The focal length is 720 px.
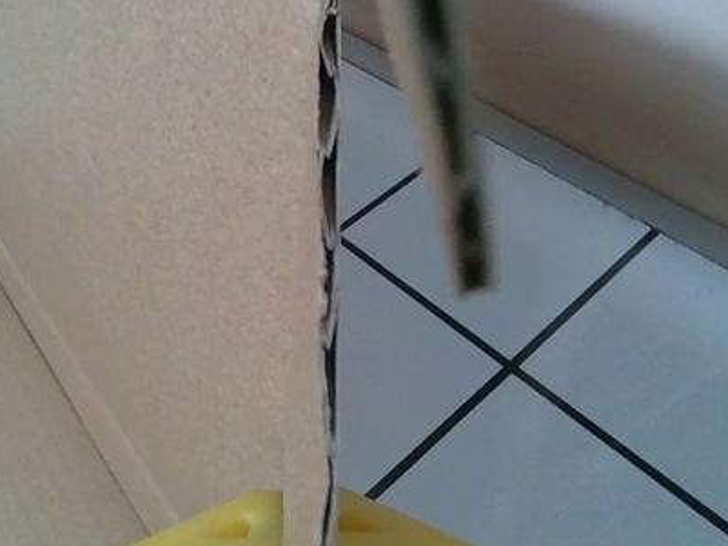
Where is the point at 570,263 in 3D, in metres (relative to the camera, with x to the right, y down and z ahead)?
(0.086, -0.004, 0.315)

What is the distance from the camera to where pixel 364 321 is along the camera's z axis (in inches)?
11.73

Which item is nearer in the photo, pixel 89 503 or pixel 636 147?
pixel 89 503

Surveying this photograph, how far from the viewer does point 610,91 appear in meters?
0.348

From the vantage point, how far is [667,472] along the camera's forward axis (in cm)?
25.6

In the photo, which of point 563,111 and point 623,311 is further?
point 563,111

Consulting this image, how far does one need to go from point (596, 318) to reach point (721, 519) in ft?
0.274

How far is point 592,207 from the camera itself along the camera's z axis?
336 mm

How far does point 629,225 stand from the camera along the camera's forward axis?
12.91 inches

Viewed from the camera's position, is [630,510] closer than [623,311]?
Yes

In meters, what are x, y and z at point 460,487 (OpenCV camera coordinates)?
(0.032, 0.074, 0.253)

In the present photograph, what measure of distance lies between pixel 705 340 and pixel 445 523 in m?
0.126

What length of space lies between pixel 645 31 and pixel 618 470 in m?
0.186

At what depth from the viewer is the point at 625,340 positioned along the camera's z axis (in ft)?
0.951

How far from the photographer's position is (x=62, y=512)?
241 mm

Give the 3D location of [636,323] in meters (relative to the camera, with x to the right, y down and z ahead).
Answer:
(0.106, 0.020, 0.295)

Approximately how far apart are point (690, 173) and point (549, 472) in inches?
6.44

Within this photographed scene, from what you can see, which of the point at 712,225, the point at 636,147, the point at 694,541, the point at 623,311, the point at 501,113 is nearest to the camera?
the point at 694,541

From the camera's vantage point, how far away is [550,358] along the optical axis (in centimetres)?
28.5

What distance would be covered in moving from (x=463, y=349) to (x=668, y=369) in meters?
0.075

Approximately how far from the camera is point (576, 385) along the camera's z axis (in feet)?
0.911

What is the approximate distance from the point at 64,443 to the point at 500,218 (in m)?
0.208

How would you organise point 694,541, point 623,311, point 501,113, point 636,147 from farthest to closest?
point 501,113 > point 636,147 > point 623,311 > point 694,541
